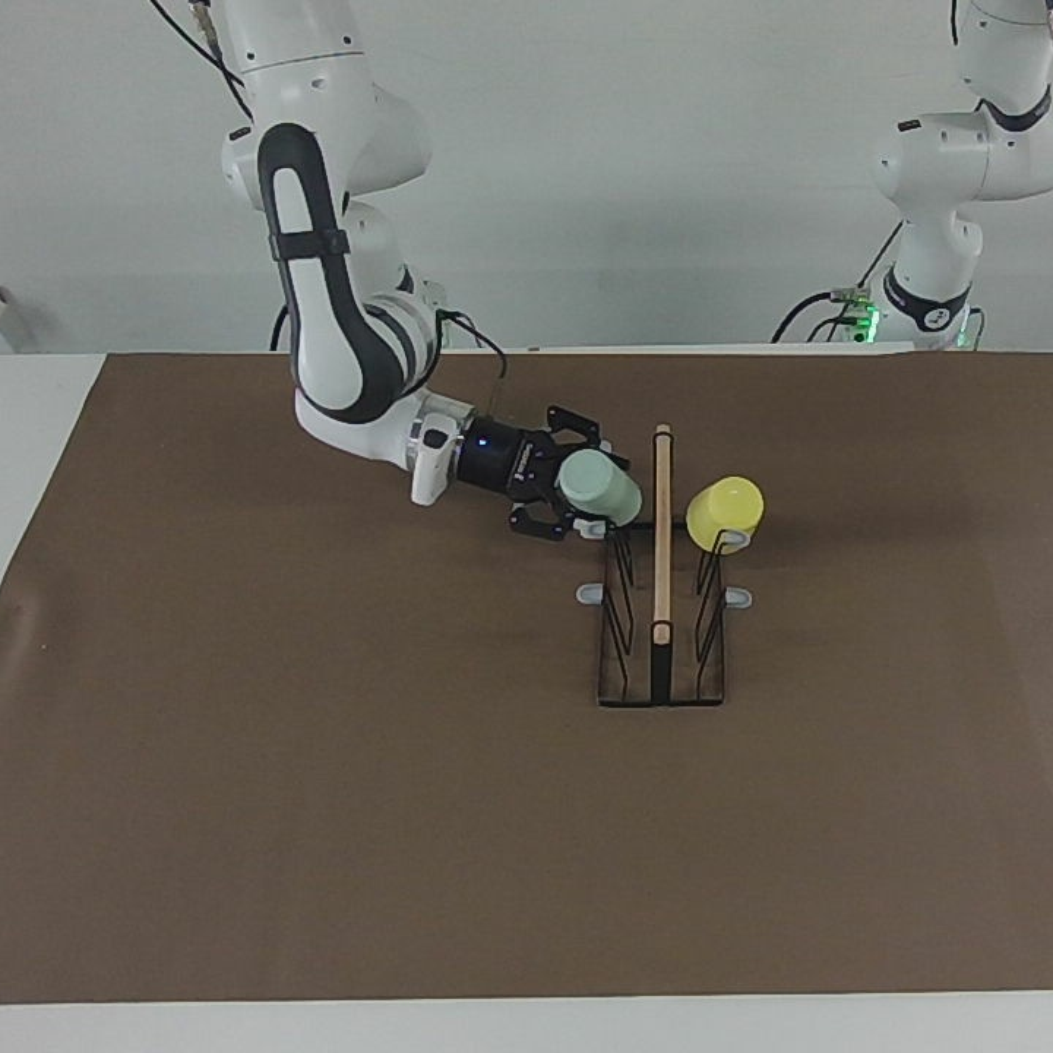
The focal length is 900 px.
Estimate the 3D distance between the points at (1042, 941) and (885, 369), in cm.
73.3
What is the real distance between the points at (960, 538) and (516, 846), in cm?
61.4
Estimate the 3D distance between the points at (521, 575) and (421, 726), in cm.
20.5
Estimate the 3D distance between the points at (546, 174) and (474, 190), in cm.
14.7
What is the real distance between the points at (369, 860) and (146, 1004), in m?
0.207
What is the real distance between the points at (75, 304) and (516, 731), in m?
1.611
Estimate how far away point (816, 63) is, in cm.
155.1
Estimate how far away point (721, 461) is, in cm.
114.0
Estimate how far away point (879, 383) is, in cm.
122.4
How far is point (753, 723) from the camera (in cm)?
93.7
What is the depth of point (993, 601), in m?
1.022
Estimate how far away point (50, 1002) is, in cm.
77.5
